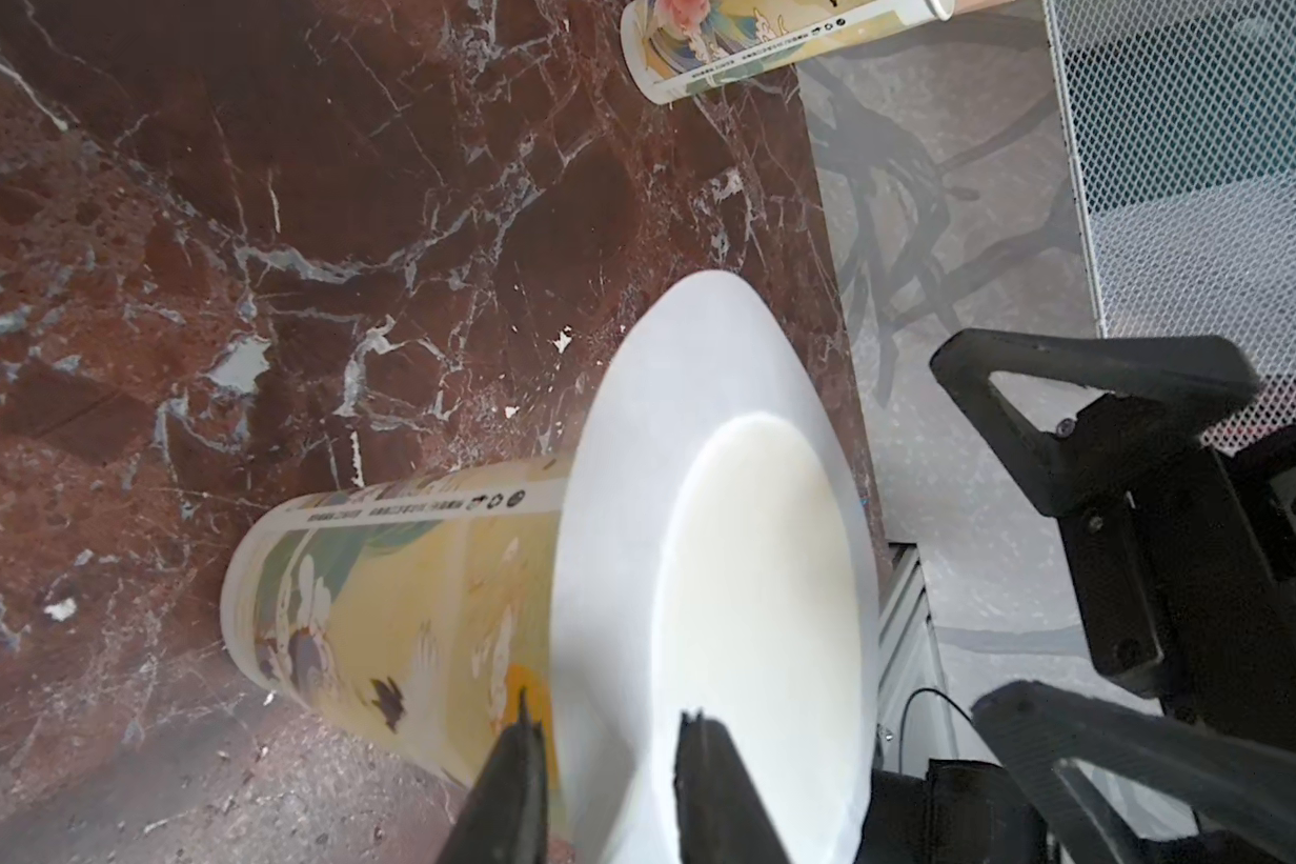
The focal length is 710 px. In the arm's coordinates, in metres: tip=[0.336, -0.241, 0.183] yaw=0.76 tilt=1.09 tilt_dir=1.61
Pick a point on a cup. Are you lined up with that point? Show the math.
Cup: at (396, 605)
Spot straight below the gripper: (614, 758)
Error right in the image ≈ 0.014 m, after correcting for the viewing angle (in raw pixels, the point is left of the landing spot)
Error up in the image ≈ 0.015 m
Image right, in the arm's axes = (cos(yaw), sin(yaw)) = (cos(0.76), sin(0.76)) = (0.725, 0.689)
Image up, in the arm's axes = (-sin(yaw), cos(yaw)) = (-0.689, 0.725)
Move = error right * image right + error up * image up = 0.014 * (0.725, 0.689) + 0.015 * (-0.689, 0.725) = (0.000, 0.021) m
Goal = tip + move = (0.336, -0.241) + (0.000, 0.021) = (0.336, -0.220) m
Distance to move = sqrt(0.000^2 + 0.021^2) = 0.021 m
Lined up (within 0.02 m)? 0.021 >= 0.02, so no
